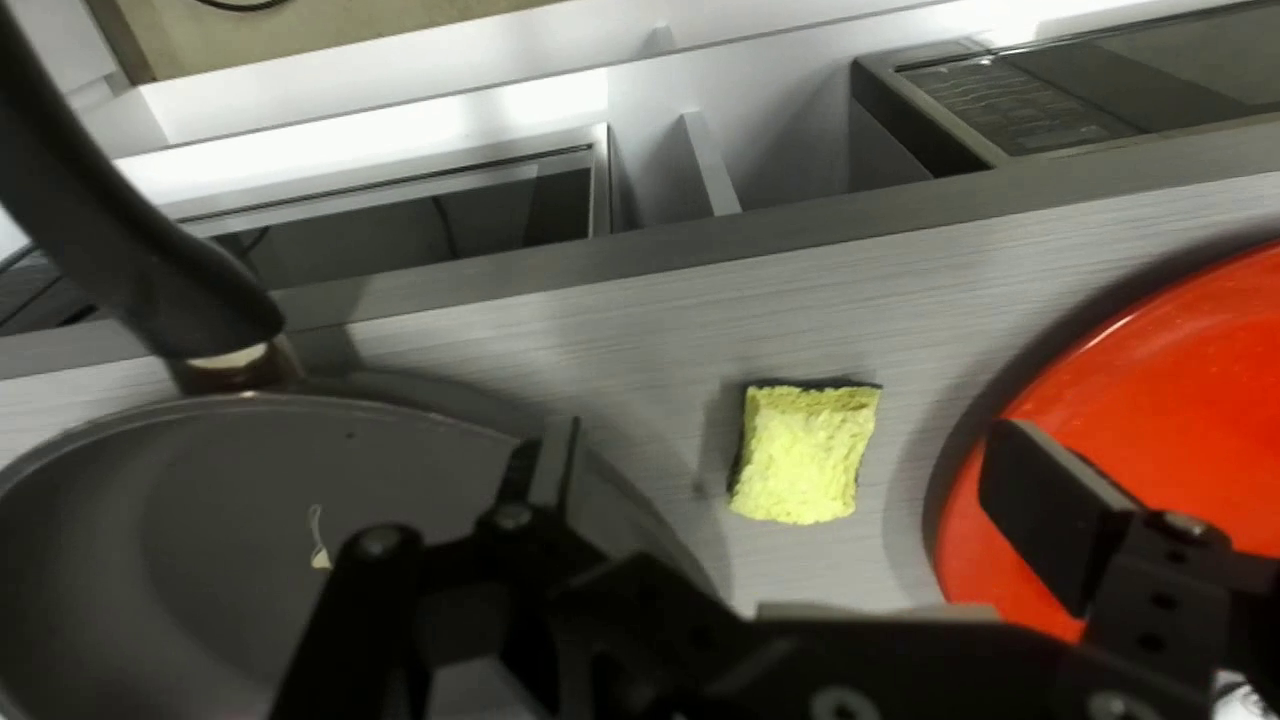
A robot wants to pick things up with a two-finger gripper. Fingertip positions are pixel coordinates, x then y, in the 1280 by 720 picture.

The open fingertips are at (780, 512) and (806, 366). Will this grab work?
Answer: Yes

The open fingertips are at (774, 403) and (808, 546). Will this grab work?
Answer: No

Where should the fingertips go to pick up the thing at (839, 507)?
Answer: [[712, 438], [882, 441]]

